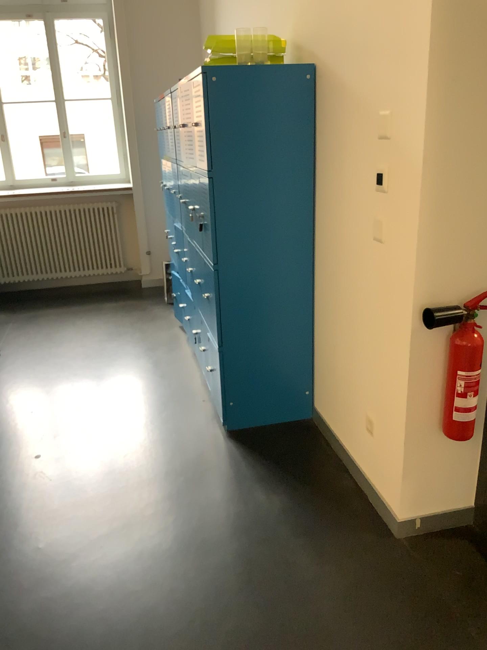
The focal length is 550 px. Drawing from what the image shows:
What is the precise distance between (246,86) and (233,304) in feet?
3.20

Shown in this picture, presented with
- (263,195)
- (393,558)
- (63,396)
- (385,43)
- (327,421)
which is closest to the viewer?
(385,43)

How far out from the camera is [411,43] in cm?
159

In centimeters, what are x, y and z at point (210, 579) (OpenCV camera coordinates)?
(-11, 91, 191)

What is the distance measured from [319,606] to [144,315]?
10.9 ft

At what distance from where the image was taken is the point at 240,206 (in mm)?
2492

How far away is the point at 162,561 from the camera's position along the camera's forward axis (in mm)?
2000

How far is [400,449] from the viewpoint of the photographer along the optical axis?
1.94 metres

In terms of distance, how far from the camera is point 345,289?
2.35 m

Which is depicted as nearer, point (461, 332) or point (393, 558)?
point (461, 332)

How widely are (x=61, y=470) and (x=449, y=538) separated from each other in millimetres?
1721

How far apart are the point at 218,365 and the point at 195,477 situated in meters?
0.56

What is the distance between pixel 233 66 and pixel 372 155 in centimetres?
82

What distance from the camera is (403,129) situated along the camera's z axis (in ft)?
5.56

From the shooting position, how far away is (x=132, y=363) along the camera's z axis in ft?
12.3

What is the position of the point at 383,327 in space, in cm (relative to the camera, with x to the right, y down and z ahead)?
(51, 4, 198)

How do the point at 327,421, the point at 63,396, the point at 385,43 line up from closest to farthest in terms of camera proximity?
the point at 385,43 < the point at 327,421 < the point at 63,396

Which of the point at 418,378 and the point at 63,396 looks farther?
the point at 63,396

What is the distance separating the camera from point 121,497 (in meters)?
2.36

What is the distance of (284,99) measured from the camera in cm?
238

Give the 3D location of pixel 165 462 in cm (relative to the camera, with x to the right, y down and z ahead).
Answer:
(-37, 69, 261)

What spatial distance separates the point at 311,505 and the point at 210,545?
1.52ft
